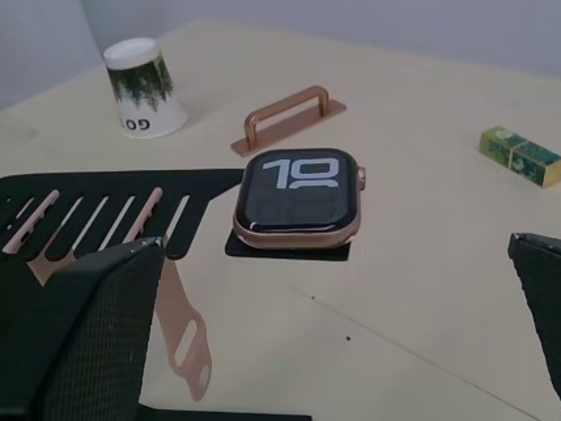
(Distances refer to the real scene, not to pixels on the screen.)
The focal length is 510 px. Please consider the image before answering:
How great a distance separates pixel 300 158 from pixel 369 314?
214mm

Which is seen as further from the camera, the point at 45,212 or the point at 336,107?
the point at 336,107

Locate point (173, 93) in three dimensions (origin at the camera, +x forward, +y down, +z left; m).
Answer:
(0.576, -0.132, 0.121)

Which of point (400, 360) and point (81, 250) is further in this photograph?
point (400, 360)

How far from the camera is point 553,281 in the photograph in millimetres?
90

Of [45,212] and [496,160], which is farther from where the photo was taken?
[496,160]

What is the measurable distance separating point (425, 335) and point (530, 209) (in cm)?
15.2

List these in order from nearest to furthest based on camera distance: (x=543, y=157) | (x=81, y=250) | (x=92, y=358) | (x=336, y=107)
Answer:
(x=92, y=358) → (x=81, y=250) → (x=543, y=157) → (x=336, y=107)

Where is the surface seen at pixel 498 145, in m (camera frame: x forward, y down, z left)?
(0.441, -0.056, -0.189)

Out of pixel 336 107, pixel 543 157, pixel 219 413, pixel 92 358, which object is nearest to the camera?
pixel 92 358

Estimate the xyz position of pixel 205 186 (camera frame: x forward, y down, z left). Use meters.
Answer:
(0.175, -0.008, 0.025)

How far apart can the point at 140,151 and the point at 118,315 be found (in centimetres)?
50.0

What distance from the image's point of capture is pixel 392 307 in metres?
0.34

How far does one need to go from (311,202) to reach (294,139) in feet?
1.33

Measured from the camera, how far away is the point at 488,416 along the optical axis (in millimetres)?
275

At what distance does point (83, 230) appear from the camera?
165 mm

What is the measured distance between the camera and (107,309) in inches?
3.00

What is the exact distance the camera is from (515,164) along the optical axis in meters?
0.43

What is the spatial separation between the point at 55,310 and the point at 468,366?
0.28 meters

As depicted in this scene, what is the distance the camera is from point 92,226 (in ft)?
0.55

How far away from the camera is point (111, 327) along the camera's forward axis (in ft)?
0.26

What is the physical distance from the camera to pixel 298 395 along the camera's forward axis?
30.1cm

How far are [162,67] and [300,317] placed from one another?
340 millimetres
